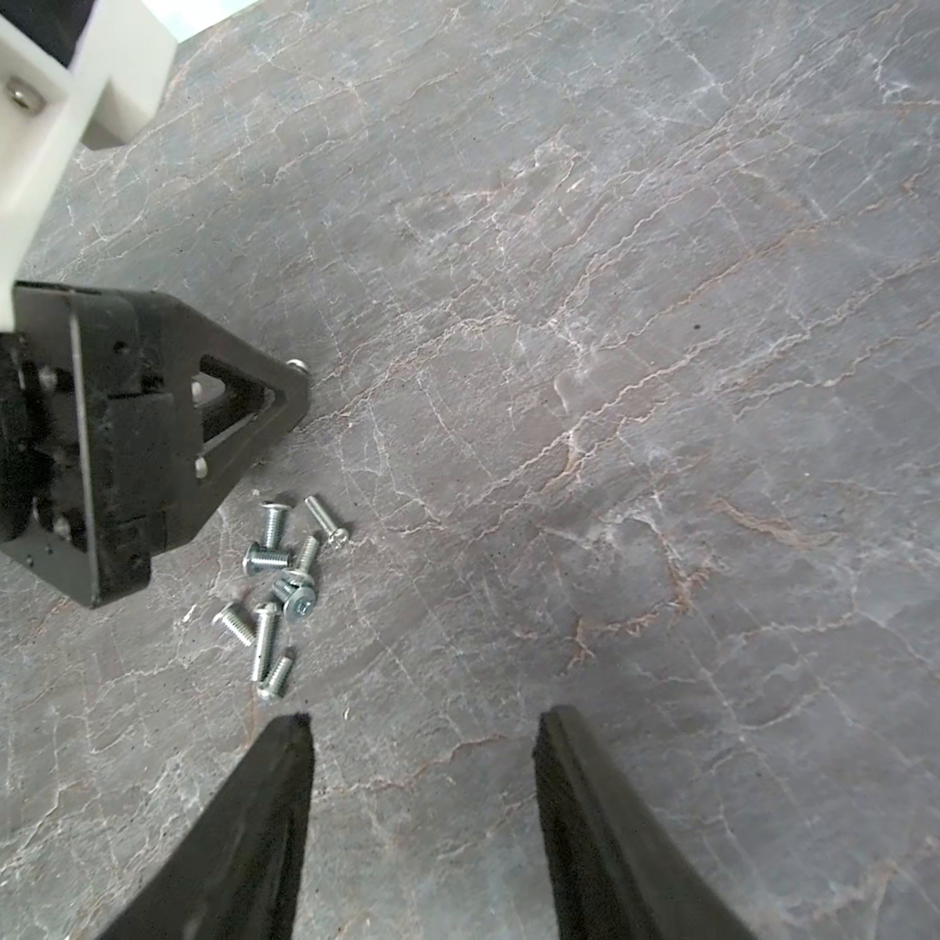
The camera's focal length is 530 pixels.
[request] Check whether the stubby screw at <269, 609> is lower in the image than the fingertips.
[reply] No.
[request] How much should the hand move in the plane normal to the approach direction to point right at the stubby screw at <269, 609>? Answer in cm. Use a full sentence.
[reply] The in-plane displacement from the gripper axis to the stubby screw at <269, 609> amounts to 5.4 cm to the left and 3.7 cm down.
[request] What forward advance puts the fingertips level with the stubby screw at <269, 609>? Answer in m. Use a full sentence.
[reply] Only counting the approach direction, the stubby screw at <269, 609> is forward of the fingertip plane by 0.077 m.
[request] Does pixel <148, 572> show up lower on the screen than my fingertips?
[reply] No.
